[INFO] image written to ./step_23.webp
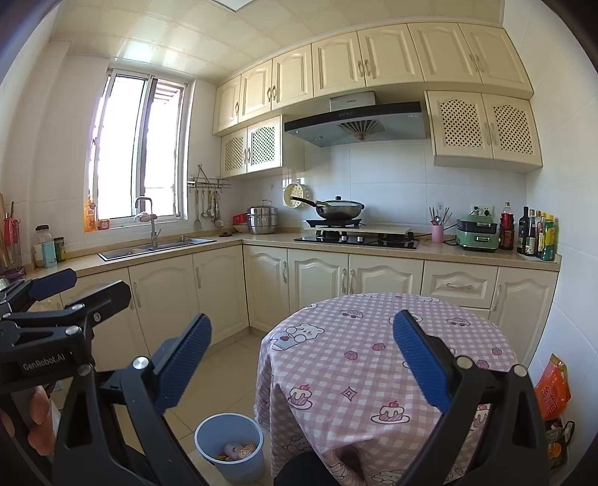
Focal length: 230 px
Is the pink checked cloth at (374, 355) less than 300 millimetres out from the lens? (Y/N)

N

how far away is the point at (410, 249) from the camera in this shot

The point at (410, 249) sits about 1113 millimetres away.

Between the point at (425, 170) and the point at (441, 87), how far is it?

Somewhere around 637 millimetres.

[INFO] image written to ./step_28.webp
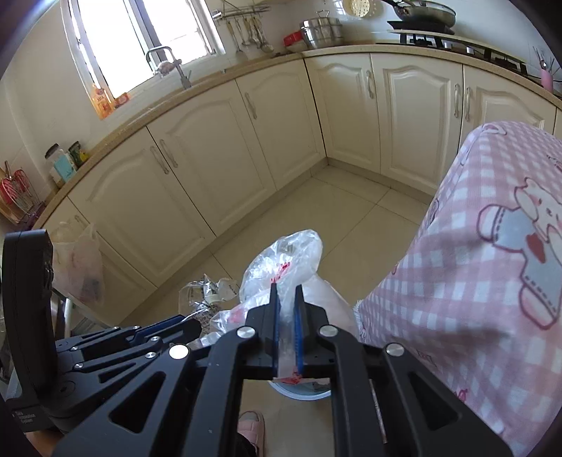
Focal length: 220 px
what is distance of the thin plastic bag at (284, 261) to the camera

Estimated at 159 millimetres.

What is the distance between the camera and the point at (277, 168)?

The camera is 1163 millimetres from the point at (277, 168).

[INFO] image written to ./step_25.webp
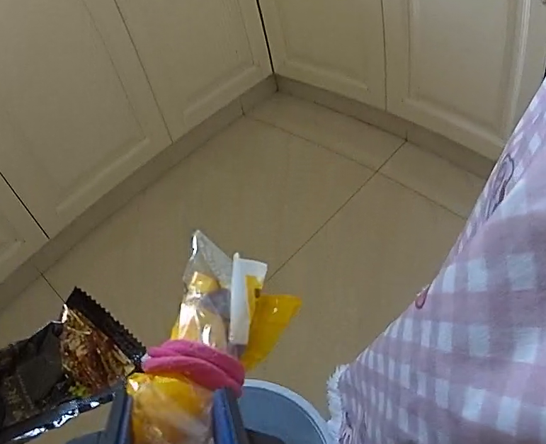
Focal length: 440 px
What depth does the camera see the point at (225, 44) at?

About 1194 millimetres.

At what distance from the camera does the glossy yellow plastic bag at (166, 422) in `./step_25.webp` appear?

The camera is 113 millimetres from the glossy yellow plastic bag at (166, 422) in `./step_25.webp`.

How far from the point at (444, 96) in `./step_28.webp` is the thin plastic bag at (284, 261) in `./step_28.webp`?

Around 903 millimetres, point to point.

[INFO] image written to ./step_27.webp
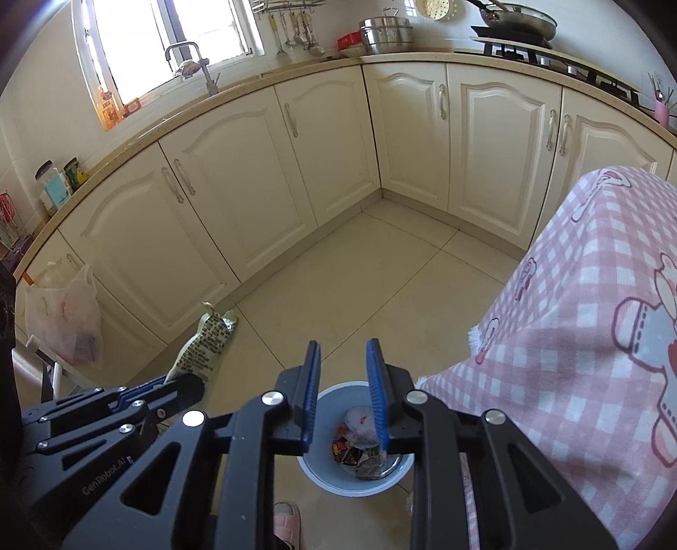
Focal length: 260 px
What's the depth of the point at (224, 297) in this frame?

It's roughly 1016 millimetres from the lens.

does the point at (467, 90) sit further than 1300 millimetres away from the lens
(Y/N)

N

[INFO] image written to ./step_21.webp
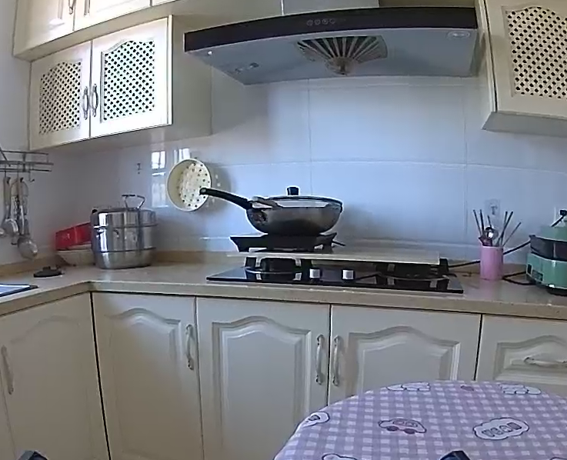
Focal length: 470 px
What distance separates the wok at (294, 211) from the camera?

The camera is 1526 millimetres from the wok at (294, 211).

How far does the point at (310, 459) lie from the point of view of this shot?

526 millimetres.

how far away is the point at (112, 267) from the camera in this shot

The point at (112, 267) sits about 1833 millimetres away.

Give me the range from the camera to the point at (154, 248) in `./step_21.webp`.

1956 millimetres from the camera.

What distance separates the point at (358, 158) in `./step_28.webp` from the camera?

The point at (358, 158) in `./step_28.webp` sits about 1172 millimetres away.

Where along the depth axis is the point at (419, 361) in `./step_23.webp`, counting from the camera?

About 86 millimetres.

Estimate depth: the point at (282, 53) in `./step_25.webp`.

1311 millimetres, roughly.

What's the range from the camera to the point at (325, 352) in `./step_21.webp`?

I'd estimate 1284 millimetres.

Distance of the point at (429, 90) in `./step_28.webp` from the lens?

I'd estimate 558 millimetres.

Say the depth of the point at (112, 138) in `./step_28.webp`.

The depth is 566 millimetres.

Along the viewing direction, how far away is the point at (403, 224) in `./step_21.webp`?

Depth: 1766 millimetres.

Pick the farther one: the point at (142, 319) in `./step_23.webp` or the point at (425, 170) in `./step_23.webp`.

The point at (425, 170) in `./step_23.webp` is further away.

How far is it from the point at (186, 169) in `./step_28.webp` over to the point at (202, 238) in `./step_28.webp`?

Estimated: 374 millimetres.

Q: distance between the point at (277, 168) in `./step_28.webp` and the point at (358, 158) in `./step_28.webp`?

About 482 millimetres apart.

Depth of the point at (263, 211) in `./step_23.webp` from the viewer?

The point at (263, 211) in `./step_23.webp` sits about 1941 millimetres away.

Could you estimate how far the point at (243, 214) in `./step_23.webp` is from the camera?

About 2122 millimetres from the camera.

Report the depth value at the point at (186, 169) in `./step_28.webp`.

Estimated at 835 millimetres.

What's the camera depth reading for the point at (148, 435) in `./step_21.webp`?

About 1491 millimetres.

